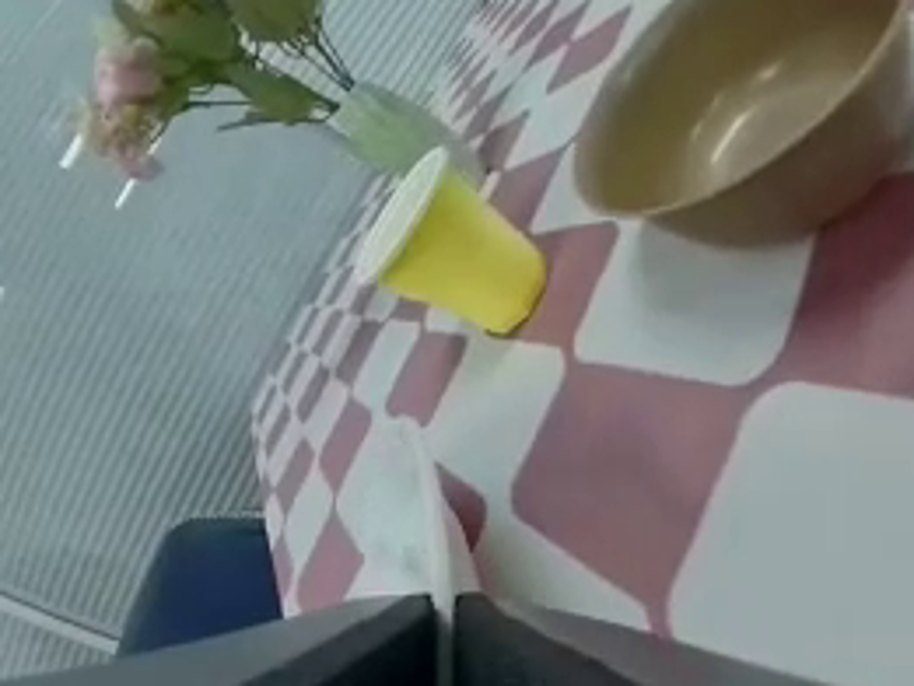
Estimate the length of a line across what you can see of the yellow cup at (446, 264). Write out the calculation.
Real size ~ 5.8 cm
Edges: (413, 298), (500, 211)
Size in pixels = sqrt((500 - 413)**2 + (298 - 211)**2) = 123 px
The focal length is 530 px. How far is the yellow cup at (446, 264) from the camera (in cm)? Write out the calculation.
Depth = focal length * real size / size in pixels = 530 * 5.8 / 123 = 25.0 cm
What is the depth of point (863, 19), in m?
0.125
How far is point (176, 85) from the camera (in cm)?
35.4
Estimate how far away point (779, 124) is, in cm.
16.5
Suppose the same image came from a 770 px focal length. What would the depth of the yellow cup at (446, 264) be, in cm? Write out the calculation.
Depth = focal length * real size / size in pixels = 770 * 5.8 / 123 = 36.3 cm
